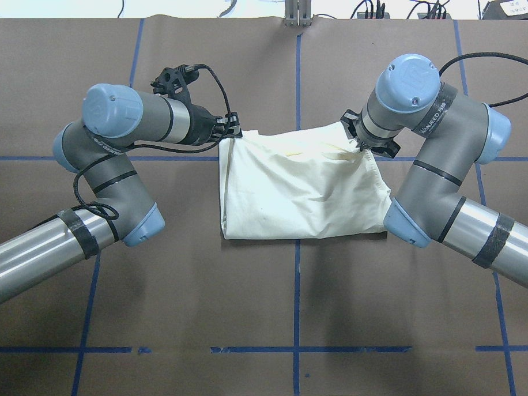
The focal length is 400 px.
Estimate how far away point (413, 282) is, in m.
0.803
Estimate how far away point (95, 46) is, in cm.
100.2
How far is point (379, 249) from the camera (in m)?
0.827
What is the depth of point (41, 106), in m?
0.936
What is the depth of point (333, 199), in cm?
85.3
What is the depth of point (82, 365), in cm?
74.0
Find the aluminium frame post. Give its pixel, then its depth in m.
(297, 12), 0.992 m
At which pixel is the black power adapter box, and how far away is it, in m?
(494, 10), 1.122 m
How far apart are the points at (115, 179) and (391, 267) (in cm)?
53.4
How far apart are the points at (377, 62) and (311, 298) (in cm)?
59.4
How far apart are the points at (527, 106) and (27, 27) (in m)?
1.249
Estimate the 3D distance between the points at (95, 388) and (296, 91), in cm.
74.1
